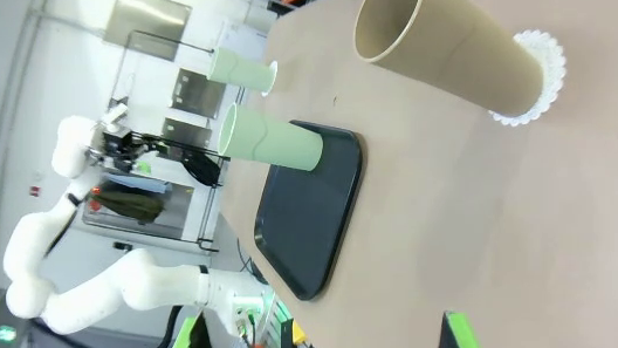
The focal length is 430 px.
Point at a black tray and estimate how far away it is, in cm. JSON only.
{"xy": [309, 209], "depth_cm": 69.2}
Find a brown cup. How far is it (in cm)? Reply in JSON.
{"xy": [444, 38], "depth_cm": 27.2}
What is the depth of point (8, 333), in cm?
337.8
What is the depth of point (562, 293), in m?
0.283
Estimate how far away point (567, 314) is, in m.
0.276
